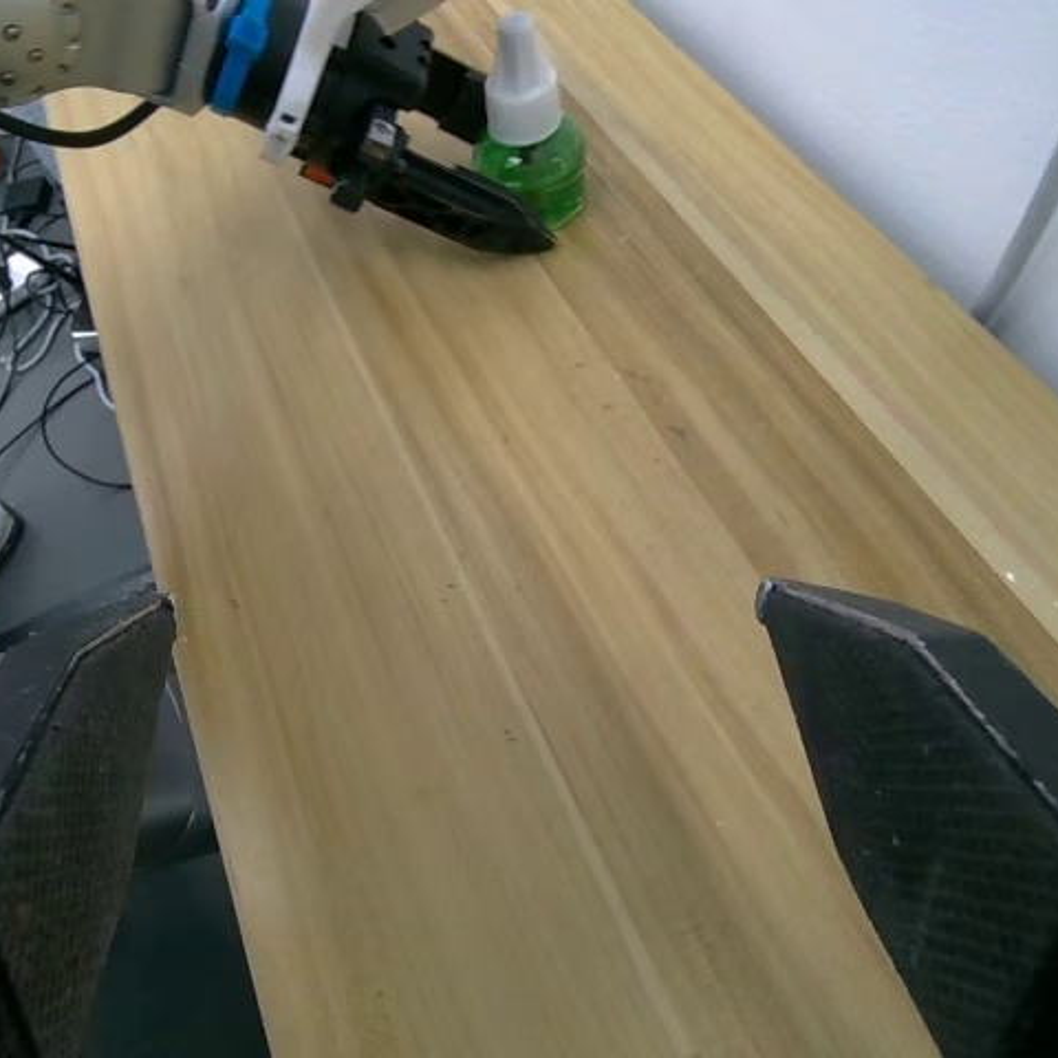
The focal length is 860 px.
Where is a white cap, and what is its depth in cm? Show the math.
Position in the image: (523, 111)
Edges: (489, 80), (557, 76)
Apparent span = √((557 − 489)² + (80 − 76)²) = 68 px
True span ≈ 2.6 cm
Depth = focal length × true span / apparent span = 860 × 2.6 / 68 = 32.9 cm
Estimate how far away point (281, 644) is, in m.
0.323
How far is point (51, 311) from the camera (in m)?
1.370
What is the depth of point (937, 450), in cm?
30.3
